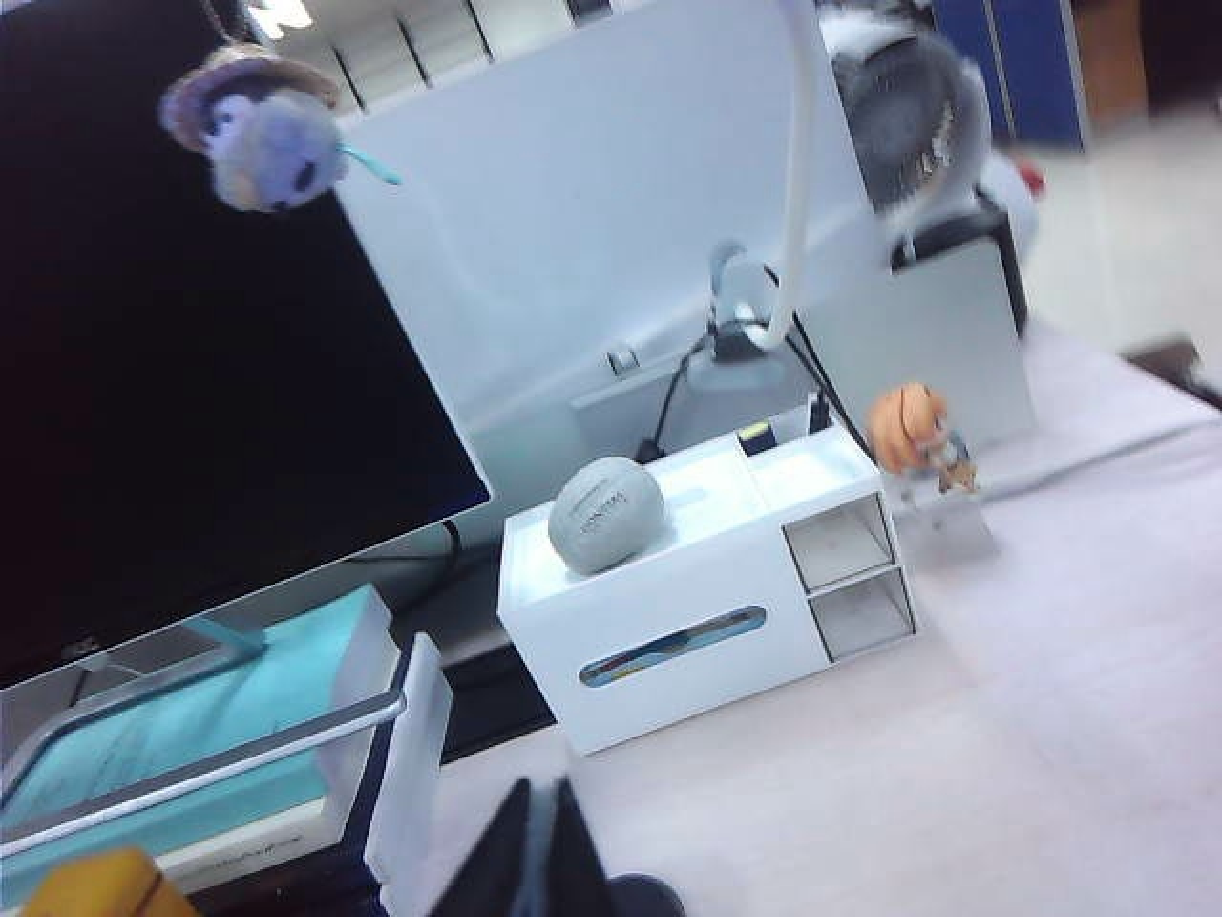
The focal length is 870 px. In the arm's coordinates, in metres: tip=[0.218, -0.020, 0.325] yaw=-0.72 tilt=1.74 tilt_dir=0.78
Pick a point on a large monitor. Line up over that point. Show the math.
Large monitor: at (226, 421)
Going straight down, the gripper lands: below the picture
Offset right in the picture ~ -0.229 m
Offset up in the picture ~ 0.367 m
Picture right, in the arm's axes = (cos(yaw), sin(yaw)) = (cos(-0.72), sin(-0.72)) = (0.752, -0.659)
Picture up, in the arm's axes = (-sin(yaw), cos(yaw)) = (0.659, 0.752)
Move = offset right * picture right + offset up * picture up = -0.229 * (0.752, -0.659) + 0.367 * (0.659, 0.752) = (0.070, 0.427) m
New position = tip + move = (0.218, -0.020) + (0.070, 0.427) = (0.288, 0.407) m
Distance to move = sqrt(0.070**2 + 0.427**2) = 0.433 m
Lined up before the move (within 0.02 m)? 0.433 >= 0.02, so no
